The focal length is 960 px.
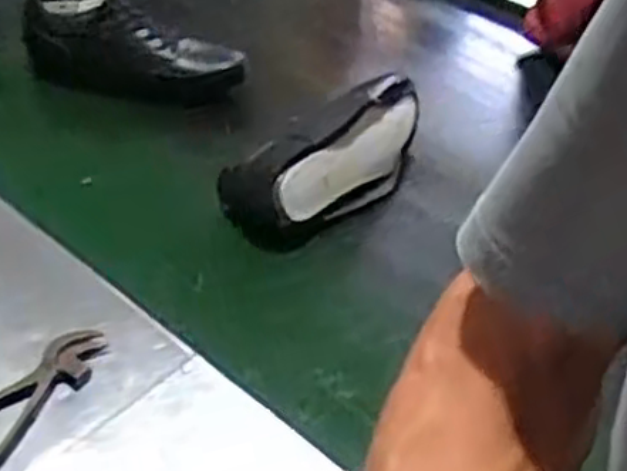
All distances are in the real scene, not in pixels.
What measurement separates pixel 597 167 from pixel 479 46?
1.013 metres

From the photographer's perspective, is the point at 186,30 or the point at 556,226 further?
the point at 186,30

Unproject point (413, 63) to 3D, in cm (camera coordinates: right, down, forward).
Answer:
(13.5, -23.4, 129.1)

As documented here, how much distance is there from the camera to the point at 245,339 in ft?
3.041

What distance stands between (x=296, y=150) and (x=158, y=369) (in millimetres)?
272

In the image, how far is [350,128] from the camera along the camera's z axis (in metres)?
1.018

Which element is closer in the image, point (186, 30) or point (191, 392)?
point (191, 392)

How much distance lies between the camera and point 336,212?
3.335ft

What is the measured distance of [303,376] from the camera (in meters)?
0.901

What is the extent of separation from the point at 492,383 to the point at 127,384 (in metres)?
0.482

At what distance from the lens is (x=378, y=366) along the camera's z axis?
0.926 metres

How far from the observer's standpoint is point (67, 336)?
838 millimetres

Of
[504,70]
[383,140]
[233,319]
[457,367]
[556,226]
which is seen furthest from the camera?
[504,70]

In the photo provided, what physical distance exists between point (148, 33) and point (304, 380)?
0.512m

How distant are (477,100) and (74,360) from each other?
0.707m

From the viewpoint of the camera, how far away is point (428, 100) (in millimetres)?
1286

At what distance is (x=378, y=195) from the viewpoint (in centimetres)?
104.9

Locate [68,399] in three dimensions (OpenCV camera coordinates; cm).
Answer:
(-19.9, 13.3, 79.9)

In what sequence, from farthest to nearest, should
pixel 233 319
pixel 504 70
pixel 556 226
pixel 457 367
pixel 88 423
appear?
1. pixel 504 70
2. pixel 233 319
3. pixel 88 423
4. pixel 457 367
5. pixel 556 226

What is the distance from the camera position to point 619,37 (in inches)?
12.63

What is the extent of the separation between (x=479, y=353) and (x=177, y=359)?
0.480 metres

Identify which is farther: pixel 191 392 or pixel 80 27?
pixel 80 27

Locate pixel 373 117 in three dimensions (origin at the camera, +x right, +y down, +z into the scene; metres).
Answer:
(0.065, -0.128, 1.037)
